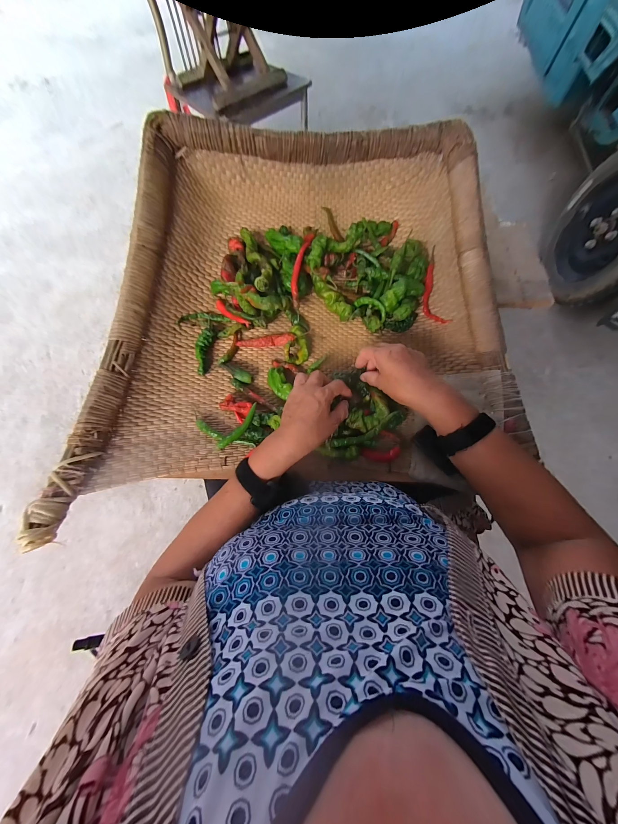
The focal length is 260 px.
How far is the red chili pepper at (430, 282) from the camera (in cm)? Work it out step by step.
Edges: (432, 250), (448, 322)
Actual size ≈ 13.4 cm
Size in the image = √((448 - 432)² + (322 - 250)²) = 74 px
Distance from the camera = focal length · actual size / size in the image = 260 · 13.4 / 74 = 47.1 cm
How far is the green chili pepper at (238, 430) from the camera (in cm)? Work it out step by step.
Edges: (256, 404), (217, 447)
Actual size ≈ 8.5 cm
Size in the image = √((256 - 217)² + (447 - 404)²) = 58 px
Distance from the camera = focal length · actual size / size in the image = 260 · 8.5 / 58 = 38.1 cm
